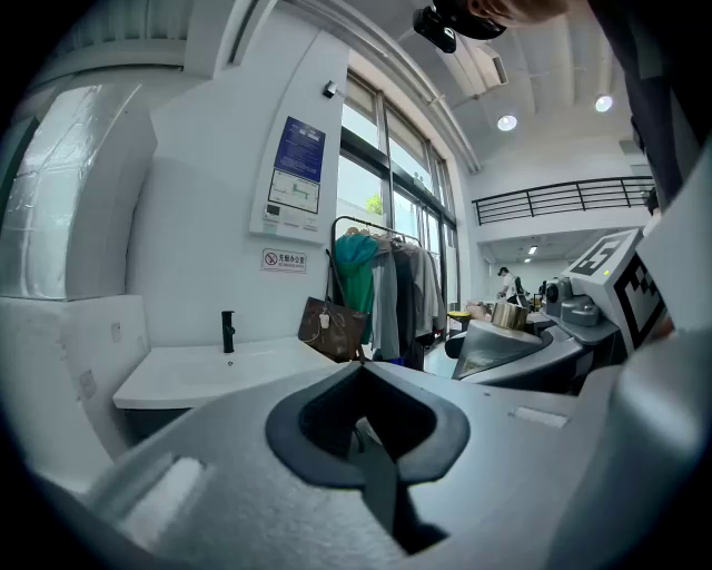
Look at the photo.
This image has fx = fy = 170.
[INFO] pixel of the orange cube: no orange cube in view
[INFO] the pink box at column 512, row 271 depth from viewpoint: not visible
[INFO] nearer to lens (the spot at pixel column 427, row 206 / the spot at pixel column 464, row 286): the spot at pixel column 427, row 206
